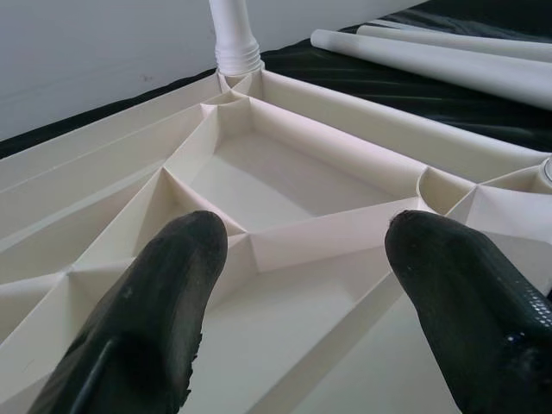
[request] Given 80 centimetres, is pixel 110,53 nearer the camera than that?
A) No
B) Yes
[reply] B
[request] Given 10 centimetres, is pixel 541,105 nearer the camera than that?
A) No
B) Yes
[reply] A
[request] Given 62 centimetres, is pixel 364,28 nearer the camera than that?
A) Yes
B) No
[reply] A
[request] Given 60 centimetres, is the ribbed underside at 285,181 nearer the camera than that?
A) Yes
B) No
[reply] A
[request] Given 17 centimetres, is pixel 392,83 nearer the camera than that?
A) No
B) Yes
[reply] A
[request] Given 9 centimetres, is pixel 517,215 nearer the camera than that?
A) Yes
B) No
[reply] B
